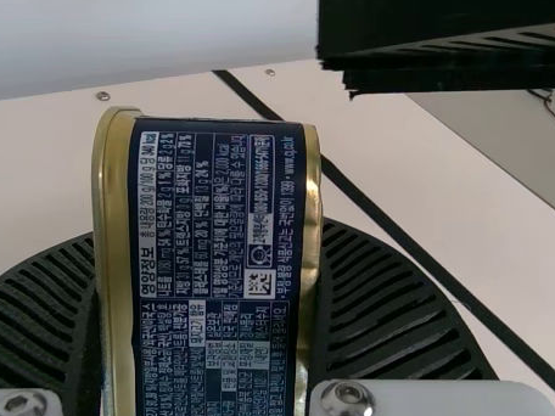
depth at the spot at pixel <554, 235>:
62.6 cm
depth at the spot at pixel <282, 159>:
10.1 cm
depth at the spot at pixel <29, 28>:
46.3 cm
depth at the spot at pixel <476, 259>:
52.8 cm
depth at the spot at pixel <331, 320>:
9.3 cm
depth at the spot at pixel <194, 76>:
58.3 cm
